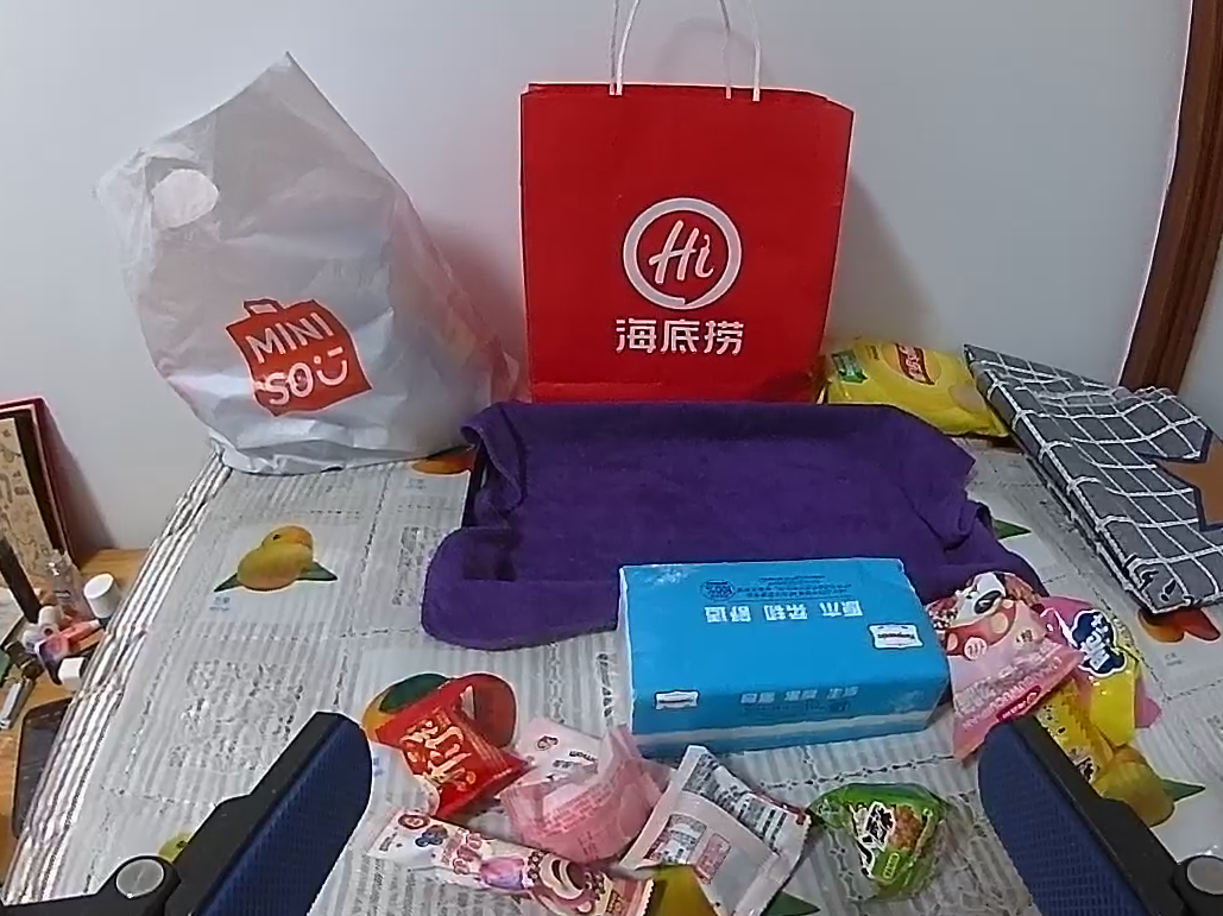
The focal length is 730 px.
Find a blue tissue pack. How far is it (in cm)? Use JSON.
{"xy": [738, 654], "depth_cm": 33.2}
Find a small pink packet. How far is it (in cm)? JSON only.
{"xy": [586, 794], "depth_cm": 28.3}
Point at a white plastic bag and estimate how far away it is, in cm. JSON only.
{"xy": [303, 310], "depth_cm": 43.6}
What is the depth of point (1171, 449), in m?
0.61
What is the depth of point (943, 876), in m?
0.29
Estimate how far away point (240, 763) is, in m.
0.32
